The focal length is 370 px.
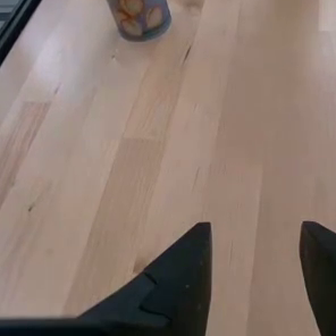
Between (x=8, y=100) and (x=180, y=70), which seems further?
(x=8, y=100)

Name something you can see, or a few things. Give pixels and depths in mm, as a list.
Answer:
- peach-labelled can [136,4]: 417 mm

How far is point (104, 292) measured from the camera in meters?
0.300

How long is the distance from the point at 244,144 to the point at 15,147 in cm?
23.8

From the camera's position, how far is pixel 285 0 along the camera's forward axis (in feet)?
1.443

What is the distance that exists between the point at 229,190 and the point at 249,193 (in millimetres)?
17

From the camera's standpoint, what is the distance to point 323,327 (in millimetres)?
83

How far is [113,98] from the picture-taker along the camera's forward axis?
0.414m

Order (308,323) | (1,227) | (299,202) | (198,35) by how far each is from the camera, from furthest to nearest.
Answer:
(198,35), (1,227), (299,202), (308,323)

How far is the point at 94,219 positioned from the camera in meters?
0.339

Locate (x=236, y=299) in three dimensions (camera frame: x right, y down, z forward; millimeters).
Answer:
(52, 100, 270)

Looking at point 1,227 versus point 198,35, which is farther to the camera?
point 198,35

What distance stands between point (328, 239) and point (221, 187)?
24.1cm

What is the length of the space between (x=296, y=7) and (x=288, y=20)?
1.03 inches

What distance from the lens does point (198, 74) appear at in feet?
1.326

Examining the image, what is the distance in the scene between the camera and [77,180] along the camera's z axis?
0.365 meters

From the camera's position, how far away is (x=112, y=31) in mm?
477

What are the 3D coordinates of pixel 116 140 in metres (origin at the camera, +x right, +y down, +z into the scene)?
(-0.050, -0.028, 0.382)
